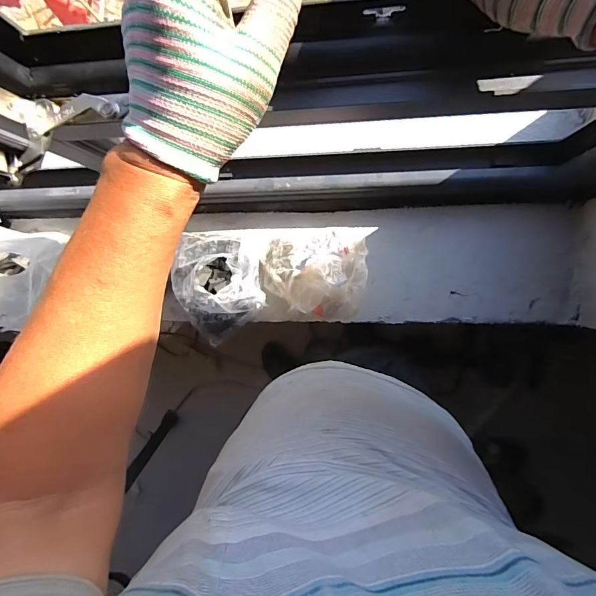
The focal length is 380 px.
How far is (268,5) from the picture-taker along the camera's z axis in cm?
20.5

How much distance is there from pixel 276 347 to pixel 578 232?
1030 mm

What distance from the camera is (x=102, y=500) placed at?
9.69 inches

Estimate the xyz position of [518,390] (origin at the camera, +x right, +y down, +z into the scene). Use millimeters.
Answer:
(757, 317, 1308)

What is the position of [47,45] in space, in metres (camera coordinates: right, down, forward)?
(-0.205, -0.207, 0.312)

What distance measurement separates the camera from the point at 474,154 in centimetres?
59.3

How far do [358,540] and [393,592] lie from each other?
0.044 m

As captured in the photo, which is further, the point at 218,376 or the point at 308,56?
the point at 218,376

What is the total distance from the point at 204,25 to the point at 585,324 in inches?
27.02

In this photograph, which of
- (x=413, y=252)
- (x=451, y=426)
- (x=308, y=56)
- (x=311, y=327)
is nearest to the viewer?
(x=308, y=56)

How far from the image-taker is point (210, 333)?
69.1 cm

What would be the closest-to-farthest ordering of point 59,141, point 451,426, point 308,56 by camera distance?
1. point 308,56
2. point 59,141
3. point 451,426

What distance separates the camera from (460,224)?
653 mm

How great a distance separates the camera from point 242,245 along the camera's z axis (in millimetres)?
658

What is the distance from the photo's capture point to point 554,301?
0.643 metres

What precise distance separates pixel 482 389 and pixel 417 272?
85.2 cm

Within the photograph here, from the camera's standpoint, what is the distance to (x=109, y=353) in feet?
0.767

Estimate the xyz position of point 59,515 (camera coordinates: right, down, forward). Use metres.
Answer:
(-0.140, 0.128, 0.225)

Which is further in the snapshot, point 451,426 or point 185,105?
point 451,426

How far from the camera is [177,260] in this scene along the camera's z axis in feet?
2.153

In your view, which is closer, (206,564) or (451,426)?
(206,564)

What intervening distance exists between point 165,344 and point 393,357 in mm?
853

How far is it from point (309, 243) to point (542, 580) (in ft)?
1.670
